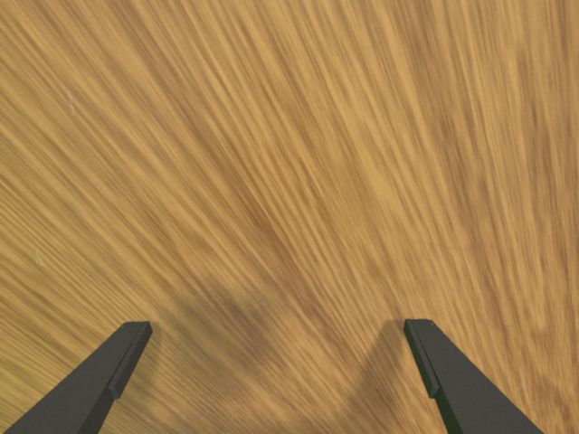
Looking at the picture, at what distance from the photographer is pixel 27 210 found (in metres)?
0.093

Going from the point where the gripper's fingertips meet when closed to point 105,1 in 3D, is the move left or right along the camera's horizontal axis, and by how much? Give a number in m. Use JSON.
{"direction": "left", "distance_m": 0.035}

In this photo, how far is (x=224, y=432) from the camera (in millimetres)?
154

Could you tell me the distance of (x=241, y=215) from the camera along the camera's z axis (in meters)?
0.093

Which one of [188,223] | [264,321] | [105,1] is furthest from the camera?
[264,321]

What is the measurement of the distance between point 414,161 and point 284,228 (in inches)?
1.63

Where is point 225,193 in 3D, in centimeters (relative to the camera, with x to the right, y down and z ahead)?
(-1.8, -0.7, 8.9)

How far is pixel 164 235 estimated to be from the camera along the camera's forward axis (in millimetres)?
96

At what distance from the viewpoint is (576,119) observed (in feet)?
0.255

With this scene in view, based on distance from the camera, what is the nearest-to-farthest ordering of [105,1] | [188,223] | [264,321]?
[105,1]
[188,223]
[264,321]

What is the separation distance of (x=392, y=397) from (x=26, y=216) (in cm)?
15.5

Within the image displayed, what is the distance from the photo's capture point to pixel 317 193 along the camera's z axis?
0.291 ft

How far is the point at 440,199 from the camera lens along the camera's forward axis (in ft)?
0.292

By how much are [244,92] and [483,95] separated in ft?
0.191

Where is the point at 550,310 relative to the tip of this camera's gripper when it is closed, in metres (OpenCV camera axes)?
(0.097, -0.002, 0.008)

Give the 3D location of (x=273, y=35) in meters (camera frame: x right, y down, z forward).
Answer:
(-0.004, -0.041, 0.070)

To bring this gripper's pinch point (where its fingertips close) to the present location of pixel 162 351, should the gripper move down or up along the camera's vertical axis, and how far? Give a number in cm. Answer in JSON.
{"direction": "down", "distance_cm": 1.8}

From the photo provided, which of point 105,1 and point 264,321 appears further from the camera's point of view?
point 264,321

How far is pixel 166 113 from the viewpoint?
0.078 metres

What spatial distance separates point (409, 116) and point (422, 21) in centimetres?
2.0

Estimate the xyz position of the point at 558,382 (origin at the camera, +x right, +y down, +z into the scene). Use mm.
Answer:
(114, 70, 131)

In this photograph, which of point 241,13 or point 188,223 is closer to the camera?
point 241,13

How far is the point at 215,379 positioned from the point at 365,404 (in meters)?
0.069

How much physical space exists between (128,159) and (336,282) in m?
0.074

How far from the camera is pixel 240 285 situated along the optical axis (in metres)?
0.106

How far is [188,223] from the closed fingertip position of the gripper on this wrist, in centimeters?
4.4

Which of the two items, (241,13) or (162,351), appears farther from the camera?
(162,351)
